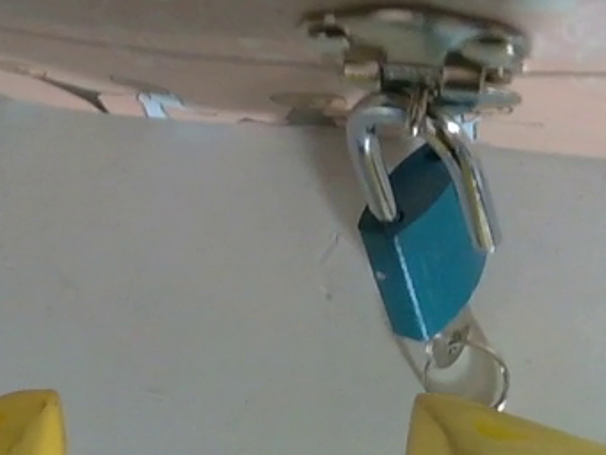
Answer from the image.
Input: Find the distance between point column 100, row 119 and the camera. Roughly is fine. Say it as you would aloud.
Output: six inches
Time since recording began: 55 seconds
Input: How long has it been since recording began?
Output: It has been 55 seconds since recording began.
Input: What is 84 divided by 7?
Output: 84 divided by 7 is 12.
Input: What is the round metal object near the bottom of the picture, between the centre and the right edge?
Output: It is a metal key ring.
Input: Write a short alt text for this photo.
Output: An open blue padlock hangs from a metal latch on a pinkish case, with a key in the lock and yellow gripper fingers at the bottom edge.
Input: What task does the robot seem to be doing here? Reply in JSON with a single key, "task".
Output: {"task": "working with the open padlock on the latch of a case"}
